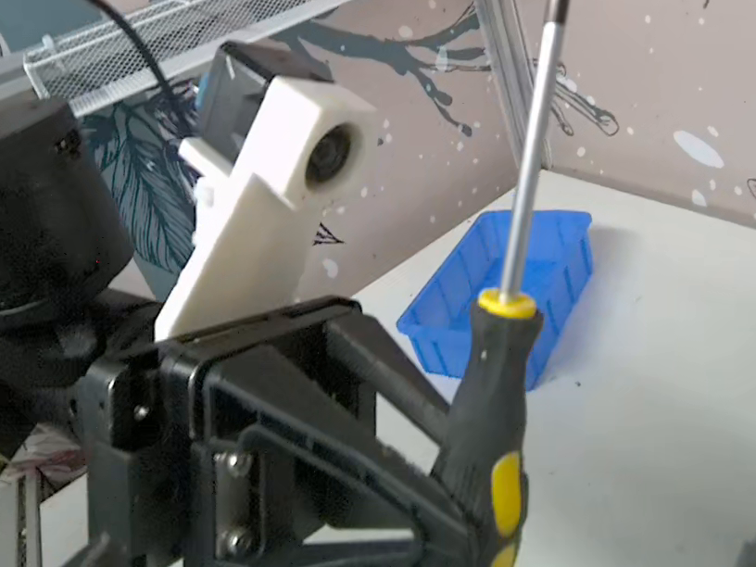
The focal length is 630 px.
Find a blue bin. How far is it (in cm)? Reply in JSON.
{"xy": [558, 269], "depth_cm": 58.7}
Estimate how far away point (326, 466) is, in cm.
15.9
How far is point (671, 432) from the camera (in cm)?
47.2
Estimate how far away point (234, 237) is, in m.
0.18
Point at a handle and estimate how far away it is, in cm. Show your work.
Position in the image: (477, 469)
Edge pixels: (437, 459), (522, 466)
Size in pixels = √((522 − 437)² + (466 − 459)²) = 85 px
Real size ≈ 2.1 cm
Distance from the camera = focal length × real size ÷ size in pixels = 630 × 2.1 ÷ 85 = 15.6 cm
